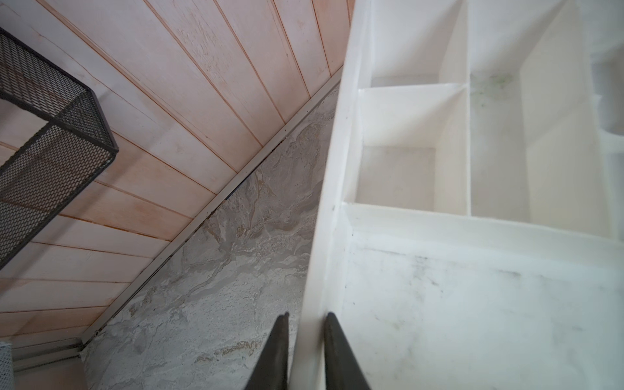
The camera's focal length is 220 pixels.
Estimate the camera's range to the surface at (84, 194). Answer in a sentence.
In this image, the depth of the surface at (84, 194) is roughly 0.313 metres.
Tell me how much more distant the surface at (272, 276) is than the surface at (388, 275). Answer in a sentence.
The offset in depth of the surface at (272, 276) relative to the surface at (388, 275) is 0.235 metres.
Which would the camera see as farther away: the surface at (341, 188) or the surface at (364, 91)? Answer in a sentence.
When the surface at (341, 188) and the surface at (364, 91) are compared by camera distance, the farther is the surface at (364, 91).
For this image, determine the depth of the surface at (525, 83). Answer in a sentence.
The surface at (525, 83) has a depth from the camera of 0.143 metres.
What depth does the camera see the surface at (151, 224) at? Answer in a sentence.
The surface at (151, 224) sits 0.413 metres from the camera.
